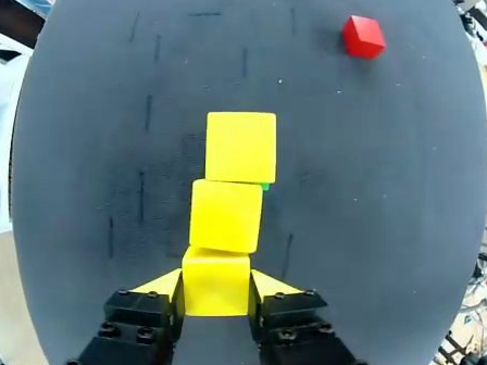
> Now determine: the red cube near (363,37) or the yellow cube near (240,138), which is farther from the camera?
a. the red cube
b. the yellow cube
a
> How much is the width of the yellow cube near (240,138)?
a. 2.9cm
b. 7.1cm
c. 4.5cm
a
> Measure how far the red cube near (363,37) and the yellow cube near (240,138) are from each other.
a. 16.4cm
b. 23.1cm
a
